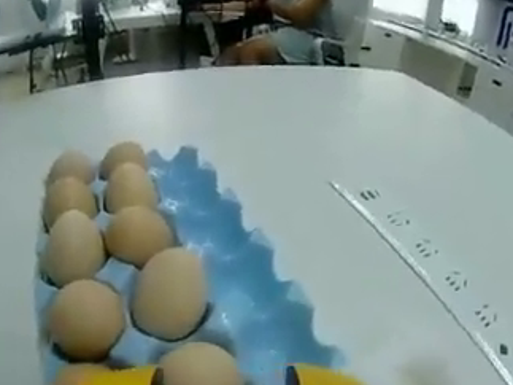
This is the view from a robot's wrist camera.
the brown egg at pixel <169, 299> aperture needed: 0.04 metres
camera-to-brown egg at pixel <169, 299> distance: 0.16 metres
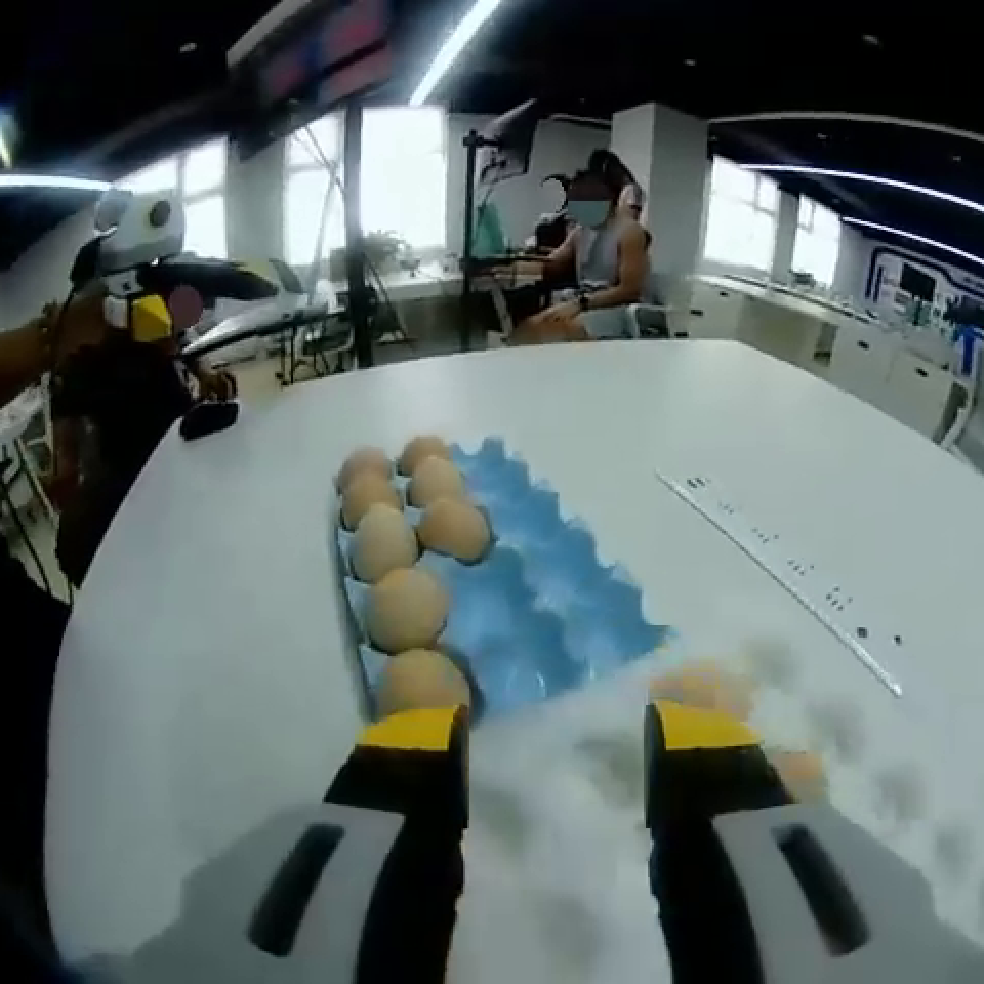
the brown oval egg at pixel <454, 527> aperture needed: 0.04 metres
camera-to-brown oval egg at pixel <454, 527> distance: 0.24 metres
